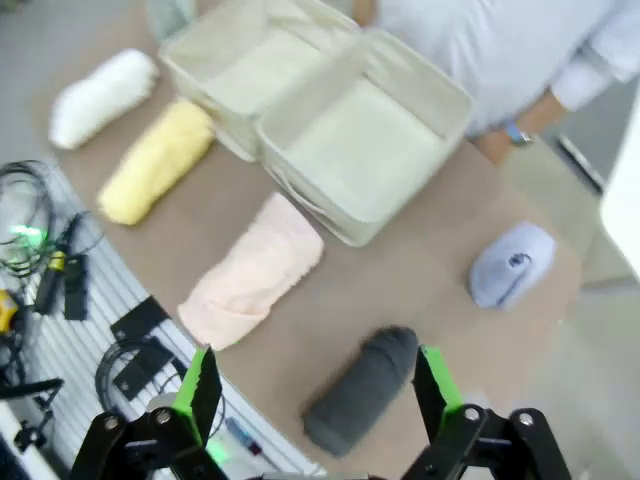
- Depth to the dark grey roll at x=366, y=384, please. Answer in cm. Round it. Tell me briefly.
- Roughly 47 centimeters.
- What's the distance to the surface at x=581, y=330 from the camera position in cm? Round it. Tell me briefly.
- Estimated at 145 centimeters.
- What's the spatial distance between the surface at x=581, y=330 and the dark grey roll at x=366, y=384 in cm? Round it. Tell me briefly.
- Around 159 centimeters.
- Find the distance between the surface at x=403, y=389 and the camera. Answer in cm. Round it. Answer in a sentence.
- It's roughly 54 centimeters from the lens.
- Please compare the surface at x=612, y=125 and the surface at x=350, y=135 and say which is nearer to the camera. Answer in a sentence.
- The surface at x=350, y=135 is closest.
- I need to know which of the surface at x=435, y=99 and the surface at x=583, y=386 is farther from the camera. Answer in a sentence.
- It would be the surface at x=583, y=386.
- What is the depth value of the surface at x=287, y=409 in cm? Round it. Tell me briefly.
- Approximately 52 centimeters.
